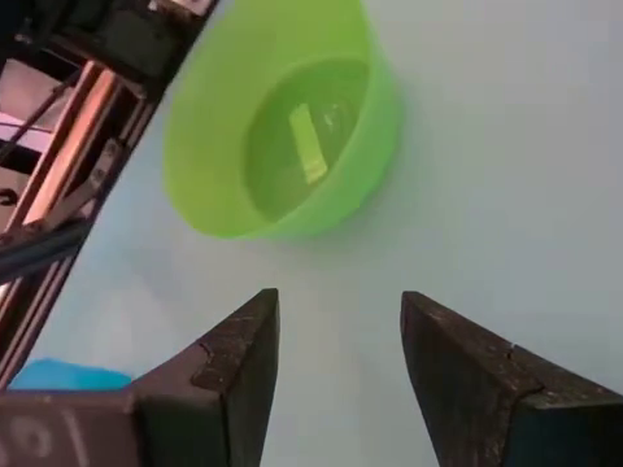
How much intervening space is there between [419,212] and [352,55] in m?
0.091

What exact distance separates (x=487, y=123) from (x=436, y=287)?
0.073m

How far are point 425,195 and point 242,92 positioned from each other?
0.128 meters

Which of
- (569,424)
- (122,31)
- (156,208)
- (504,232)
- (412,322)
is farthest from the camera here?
(156,208)

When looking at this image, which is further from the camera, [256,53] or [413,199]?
[256,53]

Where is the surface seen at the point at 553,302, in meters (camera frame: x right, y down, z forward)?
(0.086, 0.025, 0.149)

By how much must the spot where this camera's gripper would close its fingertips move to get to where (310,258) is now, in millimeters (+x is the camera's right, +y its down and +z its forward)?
(-8, -6, 110)

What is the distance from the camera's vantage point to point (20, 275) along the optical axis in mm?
316

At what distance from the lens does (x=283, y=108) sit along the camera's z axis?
9.57 inches

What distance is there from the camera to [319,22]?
0.218m

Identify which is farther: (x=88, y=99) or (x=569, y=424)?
(x=88, y=99)

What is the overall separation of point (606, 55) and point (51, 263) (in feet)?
1.241

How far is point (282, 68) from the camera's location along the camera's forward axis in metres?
0.240

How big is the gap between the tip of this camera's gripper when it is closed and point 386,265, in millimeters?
88

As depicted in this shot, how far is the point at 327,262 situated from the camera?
0.213m

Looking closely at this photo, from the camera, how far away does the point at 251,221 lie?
9.17 inches

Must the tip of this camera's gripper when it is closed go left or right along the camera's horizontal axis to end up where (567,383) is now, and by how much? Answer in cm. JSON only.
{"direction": "right", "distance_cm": 2.9}

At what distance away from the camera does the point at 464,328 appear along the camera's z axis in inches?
3.15

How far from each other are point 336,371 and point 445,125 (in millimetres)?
124

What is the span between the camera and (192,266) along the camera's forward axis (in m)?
0.276

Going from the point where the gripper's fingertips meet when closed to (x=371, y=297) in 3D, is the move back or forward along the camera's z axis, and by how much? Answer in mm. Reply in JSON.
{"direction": "forward", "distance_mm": 84}

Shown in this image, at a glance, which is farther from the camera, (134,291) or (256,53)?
(134,291)

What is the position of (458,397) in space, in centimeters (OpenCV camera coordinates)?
(2.6, 2.9, 7.2)

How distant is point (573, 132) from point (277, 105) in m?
0.152

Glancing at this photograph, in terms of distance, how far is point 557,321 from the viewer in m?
0.148

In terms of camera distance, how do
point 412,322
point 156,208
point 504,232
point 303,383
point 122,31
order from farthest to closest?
point 156,208
point 122,31
point 303,383
point 504,232
point 412,322

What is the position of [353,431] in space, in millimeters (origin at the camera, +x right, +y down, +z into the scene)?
(19, 87, 183)
